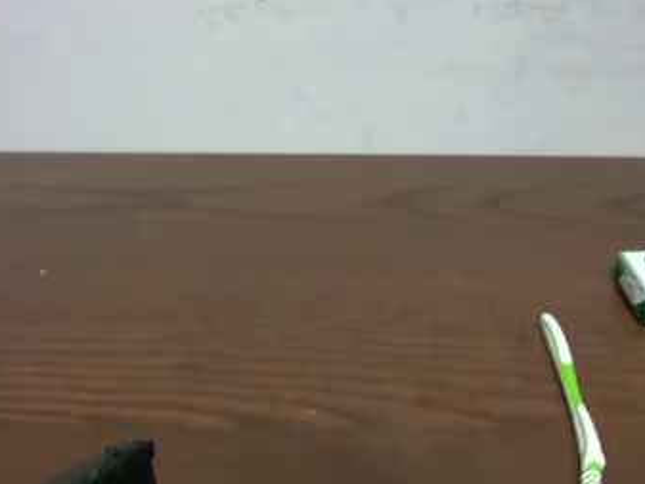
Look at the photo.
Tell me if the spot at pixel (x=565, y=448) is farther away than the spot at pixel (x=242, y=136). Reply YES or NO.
NO
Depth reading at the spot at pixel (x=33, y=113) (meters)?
0.65
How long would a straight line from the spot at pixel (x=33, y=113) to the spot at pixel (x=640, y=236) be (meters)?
0.57
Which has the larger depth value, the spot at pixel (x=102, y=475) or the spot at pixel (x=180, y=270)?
spot at pixel (x=180, y=270)
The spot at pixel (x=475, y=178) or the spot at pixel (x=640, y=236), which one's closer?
spot at pixel (x=640, y=236)
